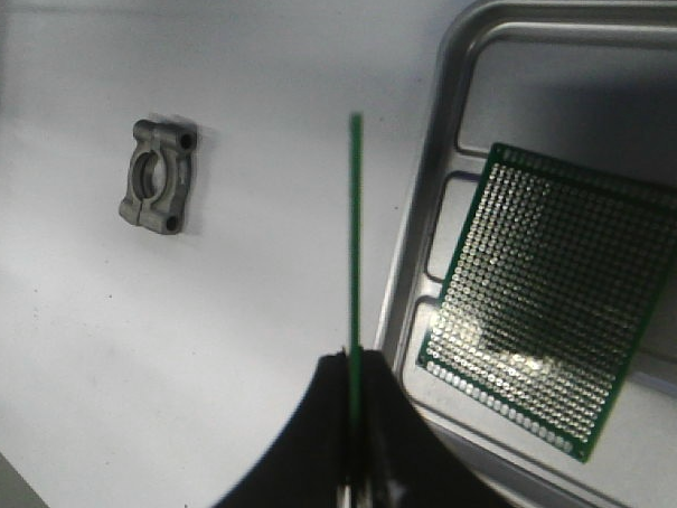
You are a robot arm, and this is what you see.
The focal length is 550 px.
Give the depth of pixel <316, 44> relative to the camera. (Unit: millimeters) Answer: Approximately 221 mm.
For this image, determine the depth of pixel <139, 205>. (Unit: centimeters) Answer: Looks like 27.9 cm.
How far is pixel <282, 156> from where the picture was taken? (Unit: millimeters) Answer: Pixel <282, 156> sits about 234 mm away.
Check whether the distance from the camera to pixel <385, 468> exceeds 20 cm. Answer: no
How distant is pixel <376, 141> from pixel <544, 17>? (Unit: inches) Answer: About 2.7 in, straight-line.
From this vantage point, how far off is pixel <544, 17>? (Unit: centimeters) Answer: Roughly 16.4 cm from the viewpoint.
